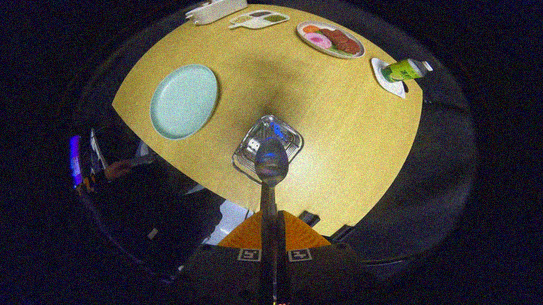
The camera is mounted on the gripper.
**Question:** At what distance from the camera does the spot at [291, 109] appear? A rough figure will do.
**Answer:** Around 271mm.

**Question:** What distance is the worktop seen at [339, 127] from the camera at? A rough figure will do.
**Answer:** Maybe 278mm.

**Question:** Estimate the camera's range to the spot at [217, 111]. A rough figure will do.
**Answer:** That's 270mm.

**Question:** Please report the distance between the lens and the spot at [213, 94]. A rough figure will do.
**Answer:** Estimated at 247mm.

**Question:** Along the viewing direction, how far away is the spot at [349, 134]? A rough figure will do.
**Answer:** Depth: 281mm.

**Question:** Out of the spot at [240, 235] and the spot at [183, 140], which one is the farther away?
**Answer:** Looks like the spot at [183, 140].

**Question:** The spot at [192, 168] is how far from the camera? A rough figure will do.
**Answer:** 299mm.

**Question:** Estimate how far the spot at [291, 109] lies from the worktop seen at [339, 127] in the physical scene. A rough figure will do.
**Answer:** roughly 115mm

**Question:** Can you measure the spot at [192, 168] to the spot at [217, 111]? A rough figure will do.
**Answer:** It's about 169mm.

